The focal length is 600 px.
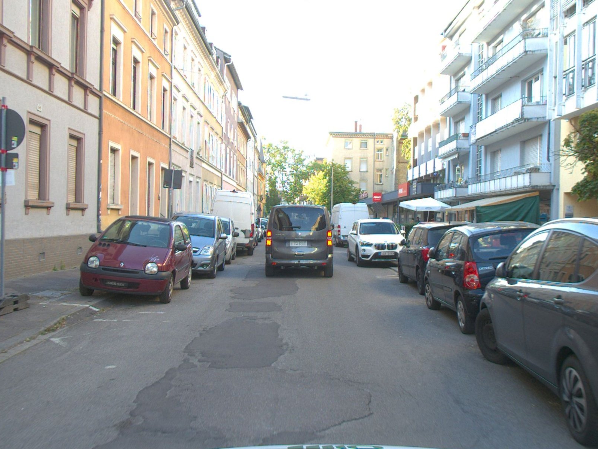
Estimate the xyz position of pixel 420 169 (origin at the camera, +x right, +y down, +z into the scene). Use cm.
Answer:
(1504, -650, 7440)

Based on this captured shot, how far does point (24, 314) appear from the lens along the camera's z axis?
9.03 m

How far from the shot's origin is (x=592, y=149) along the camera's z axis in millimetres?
11251

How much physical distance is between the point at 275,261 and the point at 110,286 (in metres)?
5.77

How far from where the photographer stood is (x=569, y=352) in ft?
15.5

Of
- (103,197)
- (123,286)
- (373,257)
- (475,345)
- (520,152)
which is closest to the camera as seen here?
(475,345)

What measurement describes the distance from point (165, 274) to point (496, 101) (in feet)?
88.8

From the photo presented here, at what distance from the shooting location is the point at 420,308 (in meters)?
11.0

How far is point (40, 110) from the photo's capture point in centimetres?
1408

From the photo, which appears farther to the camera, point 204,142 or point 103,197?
point 204,142

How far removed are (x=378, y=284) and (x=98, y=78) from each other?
1030cm

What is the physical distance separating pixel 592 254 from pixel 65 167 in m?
14.0

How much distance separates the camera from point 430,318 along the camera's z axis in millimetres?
9841

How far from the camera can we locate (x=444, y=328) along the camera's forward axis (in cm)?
901

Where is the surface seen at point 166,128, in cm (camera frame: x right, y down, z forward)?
(-615, -424, 2804)

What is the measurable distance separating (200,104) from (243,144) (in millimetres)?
32421

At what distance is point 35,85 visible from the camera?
13.8m

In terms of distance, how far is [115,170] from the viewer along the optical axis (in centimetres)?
2054

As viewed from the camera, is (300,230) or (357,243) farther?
(357,243)

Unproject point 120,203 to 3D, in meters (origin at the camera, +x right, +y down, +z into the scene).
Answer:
(-6.11, -0.69, 20.68)

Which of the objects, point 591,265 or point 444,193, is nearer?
point 591,265

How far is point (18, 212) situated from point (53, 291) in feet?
8.37

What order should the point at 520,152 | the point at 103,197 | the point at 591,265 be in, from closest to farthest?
the point at 591,265 < the point at 103,197 < the point at 520,152
